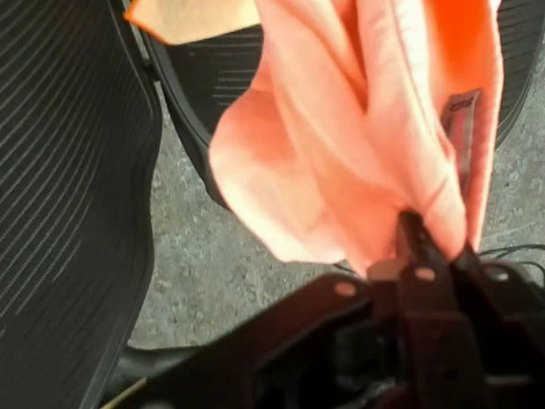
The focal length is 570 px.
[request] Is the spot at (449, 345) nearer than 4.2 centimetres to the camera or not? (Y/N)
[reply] N
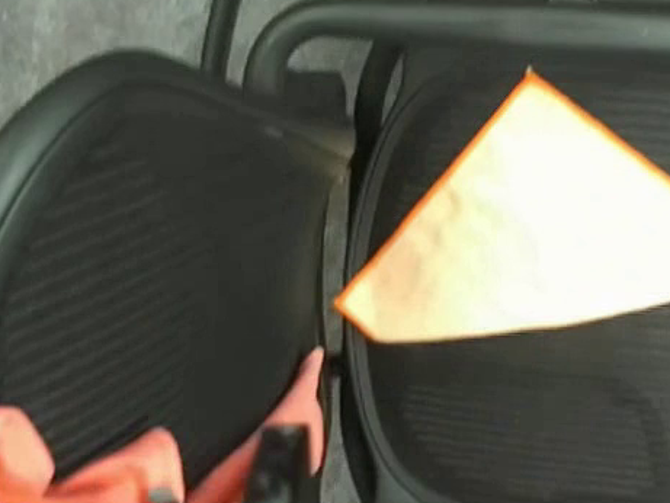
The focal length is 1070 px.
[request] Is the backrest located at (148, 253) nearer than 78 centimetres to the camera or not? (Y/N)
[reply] Y
